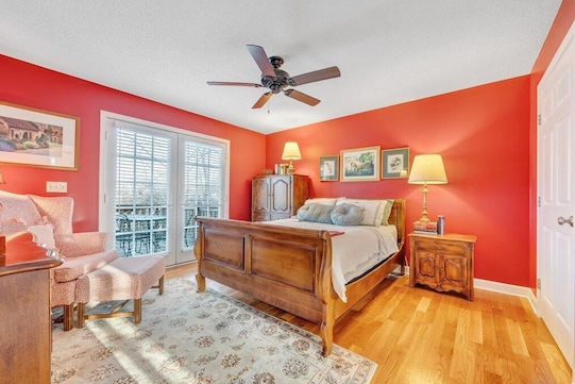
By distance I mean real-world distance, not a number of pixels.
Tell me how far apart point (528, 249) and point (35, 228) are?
5052 millimetres

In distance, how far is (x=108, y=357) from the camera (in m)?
1.75

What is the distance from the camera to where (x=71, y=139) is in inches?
120

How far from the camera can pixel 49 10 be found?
6.47 feet

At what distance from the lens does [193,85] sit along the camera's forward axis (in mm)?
3235

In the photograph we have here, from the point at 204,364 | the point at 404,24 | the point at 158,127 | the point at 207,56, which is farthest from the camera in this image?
the point at 158,127

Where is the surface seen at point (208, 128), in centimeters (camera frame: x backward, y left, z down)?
(-451, 139, -113)

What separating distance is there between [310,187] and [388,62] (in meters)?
2.59

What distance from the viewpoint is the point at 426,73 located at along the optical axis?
2865 mm

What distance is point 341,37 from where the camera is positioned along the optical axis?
88.0 inches

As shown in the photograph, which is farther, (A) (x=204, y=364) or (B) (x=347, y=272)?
(B) (x=347, y=272)

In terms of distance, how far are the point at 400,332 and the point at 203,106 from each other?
12.8 feet

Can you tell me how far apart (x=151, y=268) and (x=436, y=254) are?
10.2 feet

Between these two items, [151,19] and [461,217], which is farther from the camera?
[461,217]

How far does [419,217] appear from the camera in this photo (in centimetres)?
353

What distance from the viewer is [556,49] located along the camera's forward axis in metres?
1.95

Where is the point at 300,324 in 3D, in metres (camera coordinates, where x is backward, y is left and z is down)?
(-2.22, -0.12, 1.19)

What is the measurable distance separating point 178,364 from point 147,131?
319 centimetres

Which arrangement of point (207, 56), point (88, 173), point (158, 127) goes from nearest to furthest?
point (207, 56) → point (88, 173) → point (158, 127)

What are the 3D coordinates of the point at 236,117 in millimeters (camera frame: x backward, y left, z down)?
(-4478, 893, -1306)

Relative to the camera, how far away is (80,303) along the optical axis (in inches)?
83.4

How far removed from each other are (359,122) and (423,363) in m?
3.40

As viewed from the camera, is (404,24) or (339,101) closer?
(404,24)
